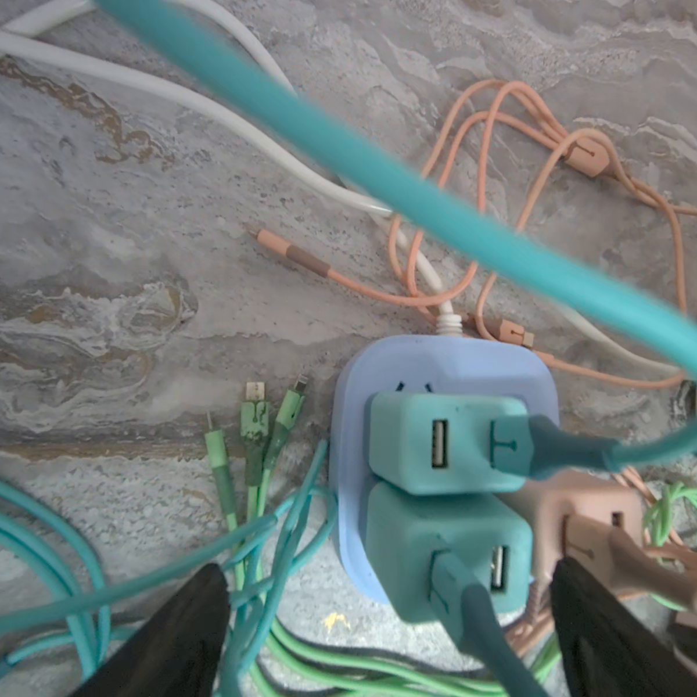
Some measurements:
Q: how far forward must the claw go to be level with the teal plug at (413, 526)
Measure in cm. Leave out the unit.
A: 1.2
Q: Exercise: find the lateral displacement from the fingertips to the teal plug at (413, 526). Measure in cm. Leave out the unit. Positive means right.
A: +0.7
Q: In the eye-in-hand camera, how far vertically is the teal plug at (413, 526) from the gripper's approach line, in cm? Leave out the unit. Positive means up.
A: +0.4
